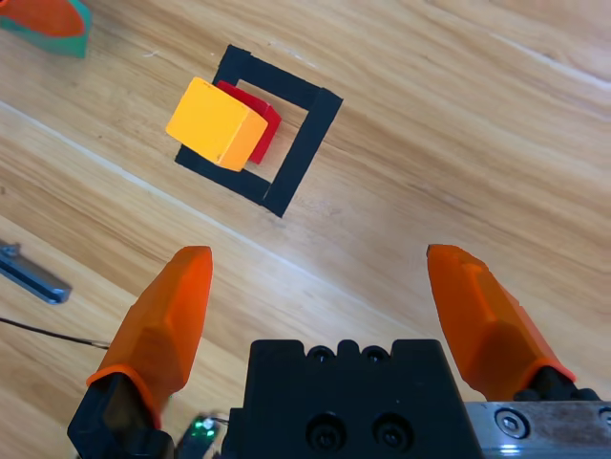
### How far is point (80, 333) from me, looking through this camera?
32.9 centimeters

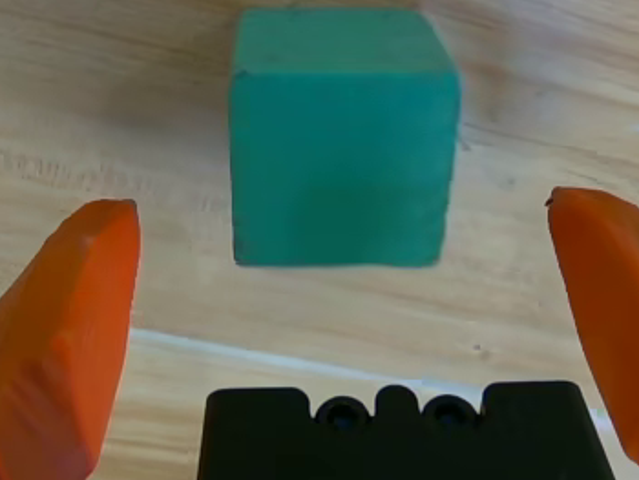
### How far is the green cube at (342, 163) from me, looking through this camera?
12.9 centimeters

